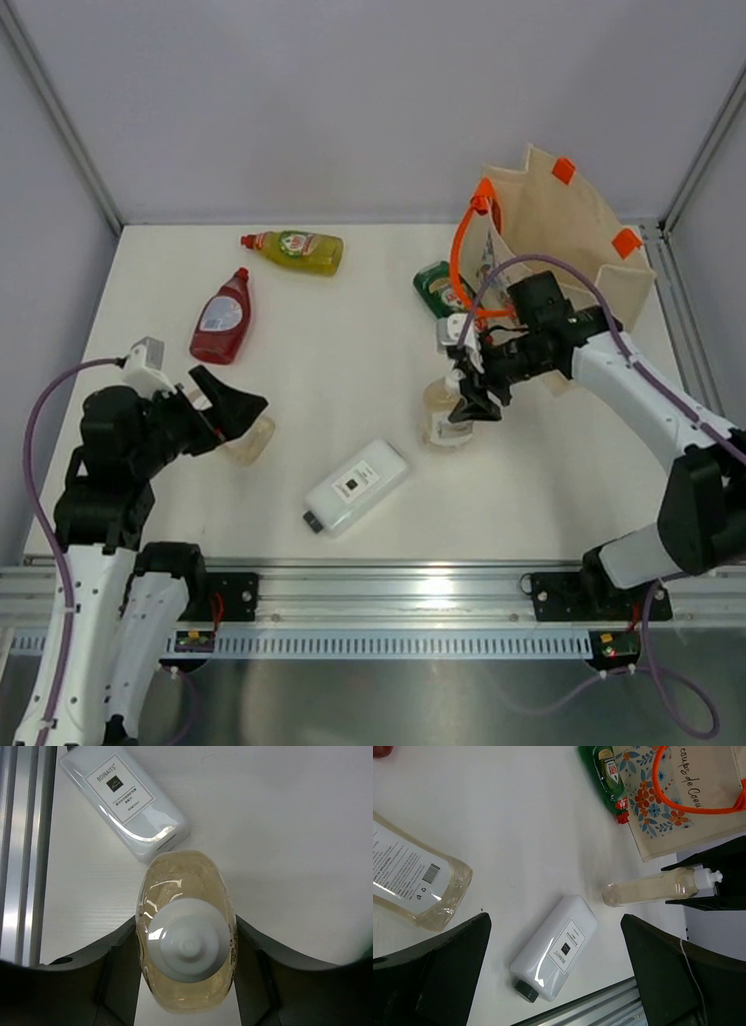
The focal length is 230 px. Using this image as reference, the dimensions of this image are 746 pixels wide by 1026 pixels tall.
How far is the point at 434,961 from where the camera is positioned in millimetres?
81

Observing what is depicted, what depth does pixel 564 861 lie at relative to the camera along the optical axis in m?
0.438

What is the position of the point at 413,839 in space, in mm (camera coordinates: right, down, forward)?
(-158, -52, 243)

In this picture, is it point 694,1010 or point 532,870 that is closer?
point 694,1010

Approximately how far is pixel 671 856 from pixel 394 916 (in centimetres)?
76.8

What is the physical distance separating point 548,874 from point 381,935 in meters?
0.249

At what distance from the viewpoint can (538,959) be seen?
0.321 metres

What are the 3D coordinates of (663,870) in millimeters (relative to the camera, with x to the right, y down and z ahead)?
(175, -30, 387)

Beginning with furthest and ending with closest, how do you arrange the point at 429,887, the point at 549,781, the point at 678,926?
the point at 678,926 > the point at 549,781 > the point at 429,887

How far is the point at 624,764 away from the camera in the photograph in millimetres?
558

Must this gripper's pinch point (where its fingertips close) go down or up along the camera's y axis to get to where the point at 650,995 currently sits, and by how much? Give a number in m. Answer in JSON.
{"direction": "down", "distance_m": 0.030}

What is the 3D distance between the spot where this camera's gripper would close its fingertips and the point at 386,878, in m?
0.181

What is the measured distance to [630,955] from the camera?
0.134 meters

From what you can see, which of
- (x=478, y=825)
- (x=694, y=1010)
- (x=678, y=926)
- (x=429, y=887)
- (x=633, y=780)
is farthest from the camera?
(x=678, y=926)

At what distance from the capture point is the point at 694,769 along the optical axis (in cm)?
45.8

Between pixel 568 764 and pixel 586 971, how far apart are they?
1.408 feet

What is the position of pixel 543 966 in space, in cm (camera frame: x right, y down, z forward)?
(-2.4, 11.2, 32.3)

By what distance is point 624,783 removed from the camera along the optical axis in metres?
0.576

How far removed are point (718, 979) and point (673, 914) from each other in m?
0.738

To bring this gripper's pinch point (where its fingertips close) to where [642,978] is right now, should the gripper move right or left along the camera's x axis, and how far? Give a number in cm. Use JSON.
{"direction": "right", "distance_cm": 4.4}

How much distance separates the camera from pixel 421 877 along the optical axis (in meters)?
0.236

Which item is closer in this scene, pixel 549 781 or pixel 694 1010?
pixel 694 1010

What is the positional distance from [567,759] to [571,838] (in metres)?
0.175

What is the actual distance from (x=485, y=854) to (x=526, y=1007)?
0.789 ft

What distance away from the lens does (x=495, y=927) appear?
332mm

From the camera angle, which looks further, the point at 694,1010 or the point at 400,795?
the point at 400,795

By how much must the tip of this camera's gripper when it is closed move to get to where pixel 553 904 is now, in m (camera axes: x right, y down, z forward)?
(-0.011, 0.011, 0.257)
